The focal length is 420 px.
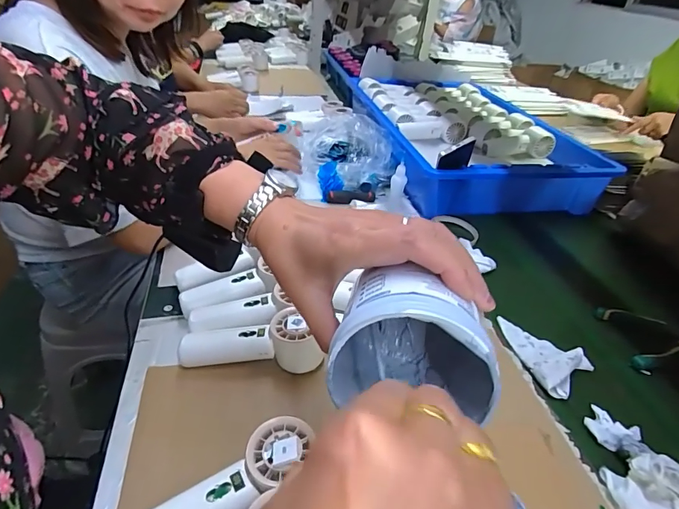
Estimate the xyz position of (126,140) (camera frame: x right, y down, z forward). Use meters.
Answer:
(-0.163, -0.087, 0.319)

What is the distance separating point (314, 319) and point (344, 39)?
1.631m

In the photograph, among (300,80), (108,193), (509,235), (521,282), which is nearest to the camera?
(108,193)

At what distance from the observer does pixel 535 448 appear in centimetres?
40.7

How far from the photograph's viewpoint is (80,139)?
0.310 metres

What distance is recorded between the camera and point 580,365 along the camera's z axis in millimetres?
494

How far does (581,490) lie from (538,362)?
145mm

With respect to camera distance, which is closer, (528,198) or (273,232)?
(273,232)

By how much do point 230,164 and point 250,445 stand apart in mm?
230

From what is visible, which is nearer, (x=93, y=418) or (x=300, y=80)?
(x=93, y=418)

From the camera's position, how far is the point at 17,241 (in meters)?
0.704

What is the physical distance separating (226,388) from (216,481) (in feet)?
0.402

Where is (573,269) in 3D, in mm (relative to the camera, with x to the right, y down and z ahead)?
(383, 25, 683)

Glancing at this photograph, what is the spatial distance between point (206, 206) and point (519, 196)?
64.7 cm

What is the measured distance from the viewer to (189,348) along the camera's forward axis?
1.488 ft

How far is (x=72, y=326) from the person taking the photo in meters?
0.852

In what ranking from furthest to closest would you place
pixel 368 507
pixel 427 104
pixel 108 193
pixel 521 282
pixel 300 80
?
pixel 300 80, pixel 427 104, pixel 521 282, pixel 108 193, pixel 368 507

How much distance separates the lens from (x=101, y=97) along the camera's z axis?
1.065 ft

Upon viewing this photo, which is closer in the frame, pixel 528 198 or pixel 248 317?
pixel 248 317

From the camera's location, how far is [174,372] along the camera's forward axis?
45.7 centimetres

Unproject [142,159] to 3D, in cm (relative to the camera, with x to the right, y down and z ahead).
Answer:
(-15.6, -7.6, 33.1)

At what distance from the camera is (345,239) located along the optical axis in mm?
269

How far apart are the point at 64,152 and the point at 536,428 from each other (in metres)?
0.487
